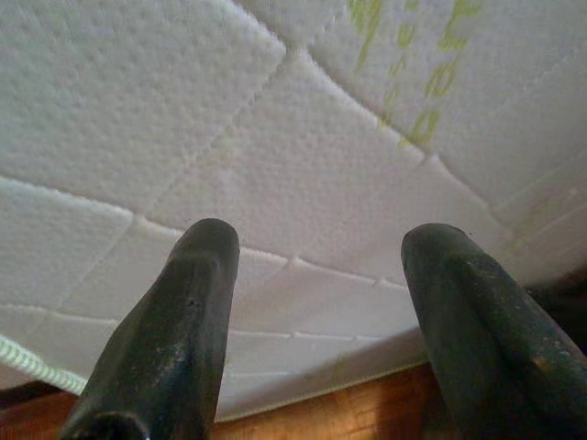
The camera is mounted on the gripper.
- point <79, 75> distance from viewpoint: 11.7 cm
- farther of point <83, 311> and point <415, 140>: Point <83, 311>
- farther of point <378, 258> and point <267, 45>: Point <378, 258>
